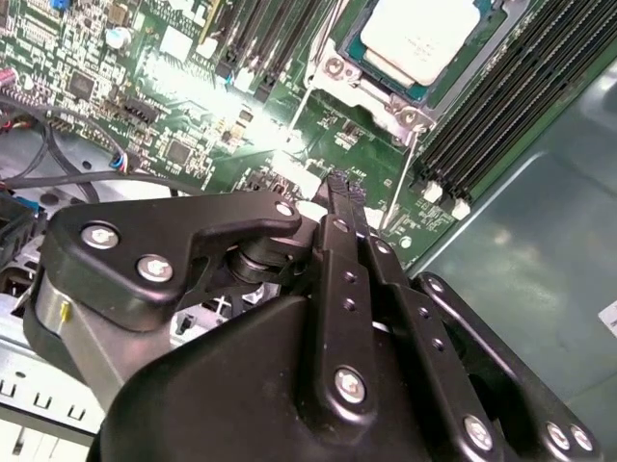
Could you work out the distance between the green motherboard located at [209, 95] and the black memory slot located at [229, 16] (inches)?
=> 1.6
